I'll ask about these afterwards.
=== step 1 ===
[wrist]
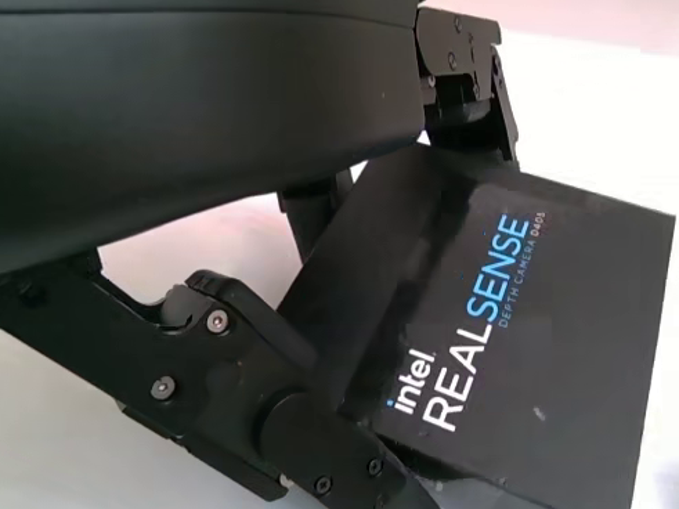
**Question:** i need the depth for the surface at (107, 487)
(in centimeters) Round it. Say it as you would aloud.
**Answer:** Fifteen centimetres.

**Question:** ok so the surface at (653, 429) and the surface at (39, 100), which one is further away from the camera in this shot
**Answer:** The surface at (653, 429).

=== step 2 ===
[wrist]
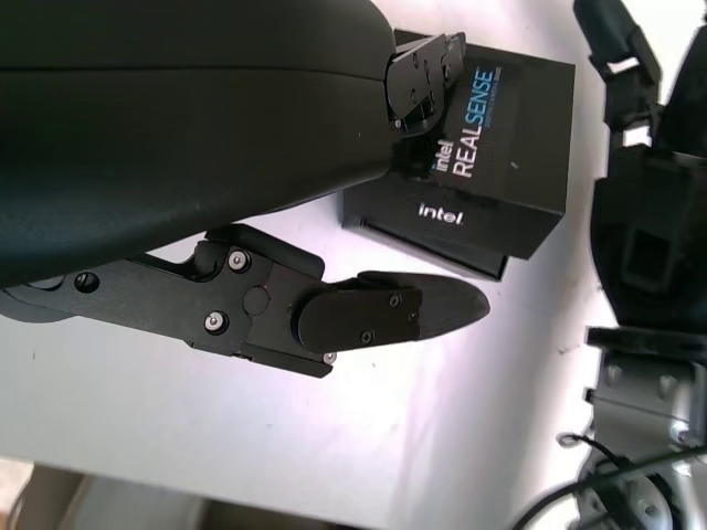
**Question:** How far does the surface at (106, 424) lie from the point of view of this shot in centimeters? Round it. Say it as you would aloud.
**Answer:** Twenty-three centimetres.

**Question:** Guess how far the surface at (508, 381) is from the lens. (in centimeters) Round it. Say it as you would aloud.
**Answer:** Twenty-nine centimetres.

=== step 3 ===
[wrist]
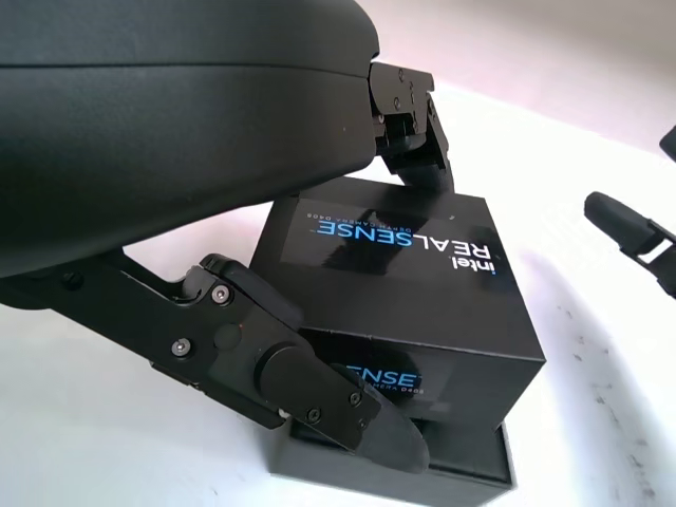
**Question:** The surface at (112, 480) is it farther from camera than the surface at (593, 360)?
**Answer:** No.

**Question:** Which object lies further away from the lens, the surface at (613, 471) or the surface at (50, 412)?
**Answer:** The surface at (613, 471).

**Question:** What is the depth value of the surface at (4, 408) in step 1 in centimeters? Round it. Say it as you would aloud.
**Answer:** Seventeen centimetres.

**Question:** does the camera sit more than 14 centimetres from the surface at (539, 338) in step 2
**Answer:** Yes.

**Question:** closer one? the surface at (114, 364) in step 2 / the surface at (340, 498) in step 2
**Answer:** The surface at (114, 364) in step 2.

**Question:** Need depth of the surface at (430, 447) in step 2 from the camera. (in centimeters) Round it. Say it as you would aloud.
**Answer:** Twenty-eight centimetres.

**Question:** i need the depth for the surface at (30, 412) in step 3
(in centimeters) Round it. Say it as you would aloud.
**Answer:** Seventeen centimetres.

